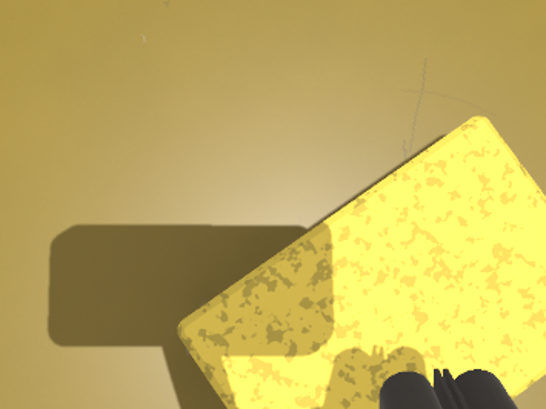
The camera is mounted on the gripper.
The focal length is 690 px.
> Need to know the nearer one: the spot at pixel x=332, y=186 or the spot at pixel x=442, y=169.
the spot at pixel x=442, y=169
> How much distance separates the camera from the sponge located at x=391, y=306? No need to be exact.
178 mm
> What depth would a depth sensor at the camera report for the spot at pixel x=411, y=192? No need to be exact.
182 mm
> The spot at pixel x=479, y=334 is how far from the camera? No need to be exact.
177 mm
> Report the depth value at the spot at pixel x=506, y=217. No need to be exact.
181 mm
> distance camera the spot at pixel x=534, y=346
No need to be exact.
177 mm
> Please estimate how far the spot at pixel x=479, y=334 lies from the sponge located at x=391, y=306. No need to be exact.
24 mm
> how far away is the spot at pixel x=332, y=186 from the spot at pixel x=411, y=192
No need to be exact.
35 mm
